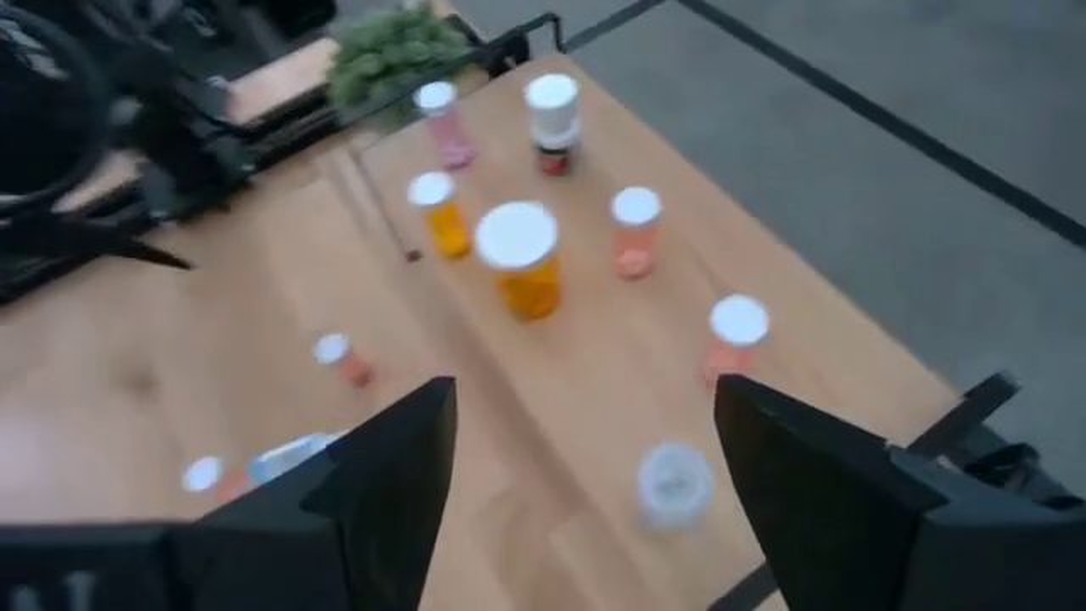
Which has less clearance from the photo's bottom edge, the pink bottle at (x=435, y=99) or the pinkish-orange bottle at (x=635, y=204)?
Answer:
the pinkish-orange bottle
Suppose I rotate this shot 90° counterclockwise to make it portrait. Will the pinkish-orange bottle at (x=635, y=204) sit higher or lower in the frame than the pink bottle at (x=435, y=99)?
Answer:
higher
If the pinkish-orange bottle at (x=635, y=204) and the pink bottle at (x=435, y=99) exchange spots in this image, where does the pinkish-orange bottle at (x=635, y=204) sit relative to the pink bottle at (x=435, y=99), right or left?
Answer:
left
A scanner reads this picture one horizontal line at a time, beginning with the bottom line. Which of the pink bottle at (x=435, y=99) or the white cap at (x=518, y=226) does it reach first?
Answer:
the white cap
